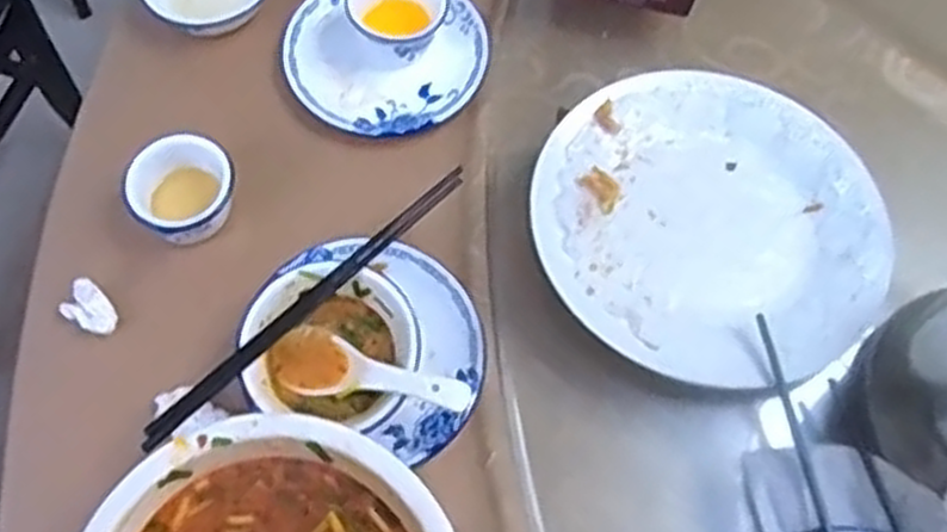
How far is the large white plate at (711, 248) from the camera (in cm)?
61.4
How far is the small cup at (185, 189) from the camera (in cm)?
66.9
